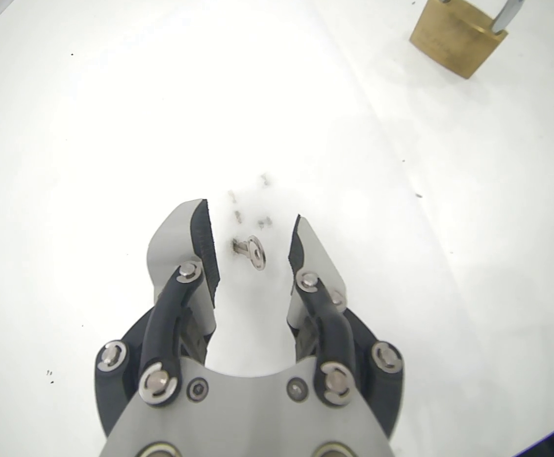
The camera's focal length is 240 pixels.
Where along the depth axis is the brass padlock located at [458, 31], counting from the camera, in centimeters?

12.2 cm

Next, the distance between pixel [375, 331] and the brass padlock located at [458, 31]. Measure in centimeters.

17.2 cm

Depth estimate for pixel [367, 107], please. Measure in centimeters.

14.9 cm

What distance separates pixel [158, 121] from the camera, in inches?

6.5 in

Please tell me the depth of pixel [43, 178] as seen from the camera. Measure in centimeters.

17.4 cm

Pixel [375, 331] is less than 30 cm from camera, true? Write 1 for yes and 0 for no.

1

